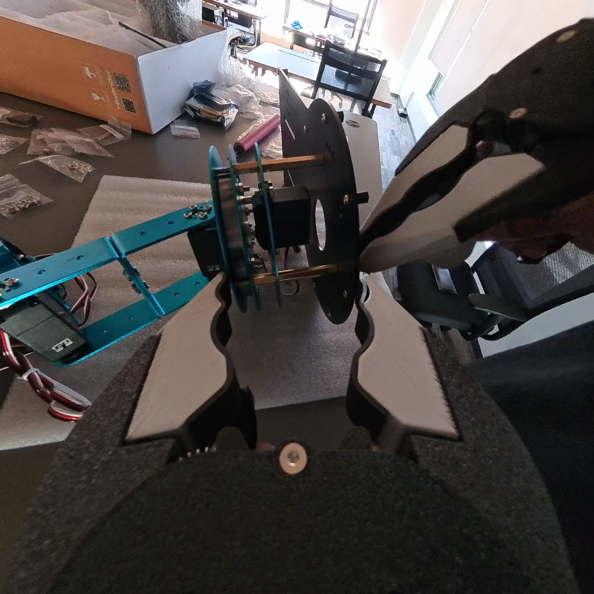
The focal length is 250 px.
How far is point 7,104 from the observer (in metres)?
0.339

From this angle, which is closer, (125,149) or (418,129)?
(125,149)

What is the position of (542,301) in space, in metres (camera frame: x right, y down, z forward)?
(1.004, 0.018, 1.021)

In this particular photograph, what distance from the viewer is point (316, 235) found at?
0.206 m

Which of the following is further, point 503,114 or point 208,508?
point 503,114

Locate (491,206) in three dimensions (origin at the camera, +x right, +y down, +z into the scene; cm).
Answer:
(9.0, -4.2, 11.6)

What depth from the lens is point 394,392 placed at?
0.228ft

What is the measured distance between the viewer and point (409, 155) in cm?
16.0

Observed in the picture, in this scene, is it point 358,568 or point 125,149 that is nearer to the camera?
point 358,568

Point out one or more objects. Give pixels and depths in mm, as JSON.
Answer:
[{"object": "white foam sheet", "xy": [144, 205], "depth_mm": 278}, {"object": "purple cylinder", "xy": [257, 135], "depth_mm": 406}, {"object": "black base plate", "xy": [334, 208], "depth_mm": 148}, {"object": "black chair", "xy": [350, 77], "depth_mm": 1881}]

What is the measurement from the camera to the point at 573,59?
11.2 cm

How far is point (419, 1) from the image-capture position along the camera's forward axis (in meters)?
4.179

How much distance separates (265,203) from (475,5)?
5061 millimetres

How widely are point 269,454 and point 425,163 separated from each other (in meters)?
0.170

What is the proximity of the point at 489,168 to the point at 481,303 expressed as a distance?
1.064m

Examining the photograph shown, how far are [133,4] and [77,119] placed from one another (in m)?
0.339

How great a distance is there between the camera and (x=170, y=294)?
18.7 cm

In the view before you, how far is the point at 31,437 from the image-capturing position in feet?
0.487
